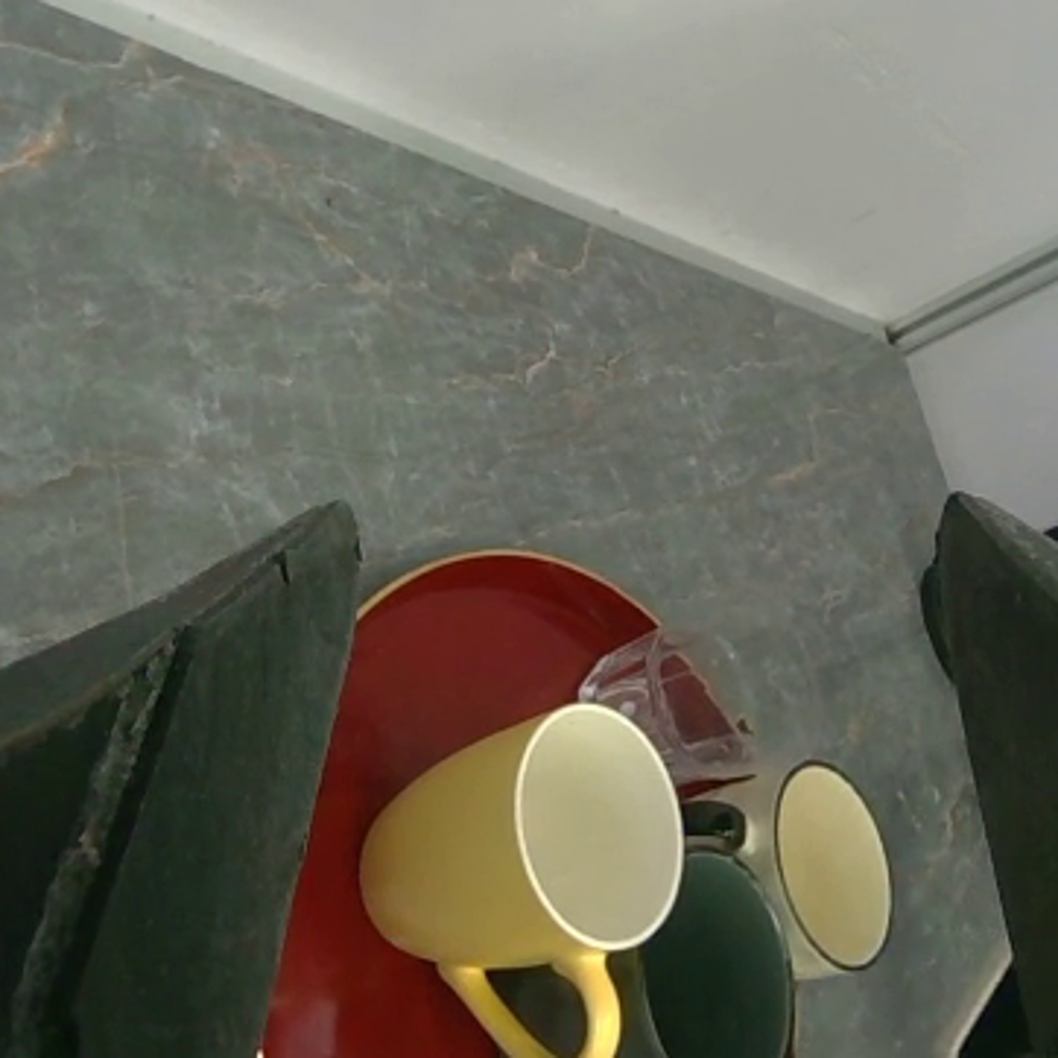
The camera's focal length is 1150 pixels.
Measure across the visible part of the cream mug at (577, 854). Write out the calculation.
Physical span ≈ 10.7 cm
Edge pixels: (450, 985), (662, 768)
Span in pixels = sqrt((662 - 450)^2 + (985 - 768)^2) = 303 px
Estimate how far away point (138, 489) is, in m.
0.430
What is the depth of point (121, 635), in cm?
9.8
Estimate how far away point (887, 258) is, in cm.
97.2
